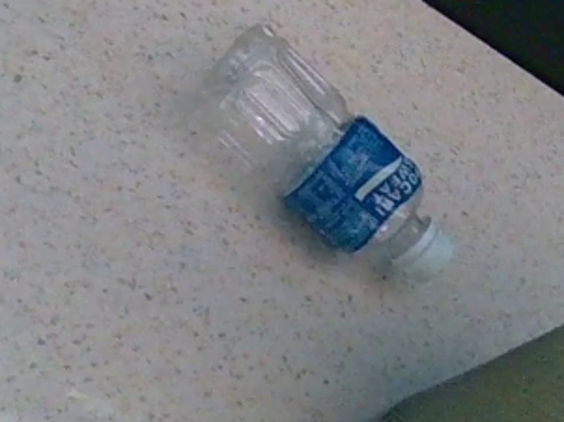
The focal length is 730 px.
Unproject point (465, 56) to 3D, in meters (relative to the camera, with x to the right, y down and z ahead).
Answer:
(0.137, -0.115, 0.555)

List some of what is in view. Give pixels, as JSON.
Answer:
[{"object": "clear blue-labelled bottle", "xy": [322, 157]}]

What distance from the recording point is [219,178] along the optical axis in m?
0.398

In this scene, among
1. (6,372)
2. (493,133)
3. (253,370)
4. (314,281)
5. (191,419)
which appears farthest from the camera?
(493,133)

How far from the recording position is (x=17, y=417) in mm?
296

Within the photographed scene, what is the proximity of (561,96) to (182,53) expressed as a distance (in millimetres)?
331

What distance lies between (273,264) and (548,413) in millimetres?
182

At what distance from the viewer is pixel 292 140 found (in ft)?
1.215

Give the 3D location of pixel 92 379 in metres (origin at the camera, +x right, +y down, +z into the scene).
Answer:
(-0.084, 0.075, 0.318)

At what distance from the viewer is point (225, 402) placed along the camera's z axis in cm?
34.4

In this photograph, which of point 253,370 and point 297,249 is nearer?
point 253,370

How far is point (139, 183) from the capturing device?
0.372 meters

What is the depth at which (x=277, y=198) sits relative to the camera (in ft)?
1.346

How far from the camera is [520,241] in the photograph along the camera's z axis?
19.52 inches

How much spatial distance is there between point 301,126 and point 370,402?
149 millimetres

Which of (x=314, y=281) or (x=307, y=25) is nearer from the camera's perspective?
(x=314, y=281)

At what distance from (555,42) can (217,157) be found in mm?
310

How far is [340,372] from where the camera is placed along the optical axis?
1.258 ft
